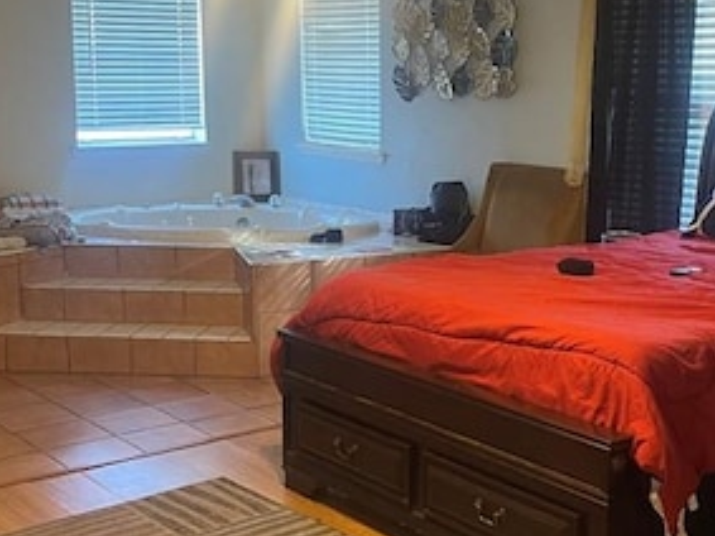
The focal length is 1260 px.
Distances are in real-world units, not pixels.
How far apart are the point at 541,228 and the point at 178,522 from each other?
2.49 m

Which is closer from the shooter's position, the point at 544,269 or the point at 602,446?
the point at 602,446

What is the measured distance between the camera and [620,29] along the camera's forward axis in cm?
533

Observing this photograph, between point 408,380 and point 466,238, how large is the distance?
2.66m

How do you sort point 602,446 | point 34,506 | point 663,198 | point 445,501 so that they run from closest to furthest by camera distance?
point 602,446, point 445,501, point 34,506, point 663,198

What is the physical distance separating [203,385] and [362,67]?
2318 mm

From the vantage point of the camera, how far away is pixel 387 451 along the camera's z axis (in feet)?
12.0

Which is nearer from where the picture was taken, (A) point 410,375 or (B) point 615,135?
(A) point 410,375

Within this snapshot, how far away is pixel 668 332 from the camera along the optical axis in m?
3.07

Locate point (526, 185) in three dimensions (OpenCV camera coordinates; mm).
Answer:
(798, -386, 5900)

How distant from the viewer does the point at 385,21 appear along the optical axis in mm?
6803

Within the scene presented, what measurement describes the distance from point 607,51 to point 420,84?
1364 mm

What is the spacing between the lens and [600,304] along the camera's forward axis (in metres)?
3.46

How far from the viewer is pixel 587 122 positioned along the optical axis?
5.53 meters

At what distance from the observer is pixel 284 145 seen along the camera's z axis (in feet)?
25.5

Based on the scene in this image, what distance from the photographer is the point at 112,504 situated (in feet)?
13.5

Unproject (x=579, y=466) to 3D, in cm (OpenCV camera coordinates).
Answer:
(53, 48, 300)

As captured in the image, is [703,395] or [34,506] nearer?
[703,395]

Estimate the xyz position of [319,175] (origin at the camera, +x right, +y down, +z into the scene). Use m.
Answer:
(-0.22, -0.54, 7.47)

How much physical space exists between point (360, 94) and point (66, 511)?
3.61 meters

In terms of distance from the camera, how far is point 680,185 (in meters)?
5.19

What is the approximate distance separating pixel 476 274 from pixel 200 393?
1.87 m

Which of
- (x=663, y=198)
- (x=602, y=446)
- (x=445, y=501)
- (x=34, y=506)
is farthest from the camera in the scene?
(x=663, y=198)
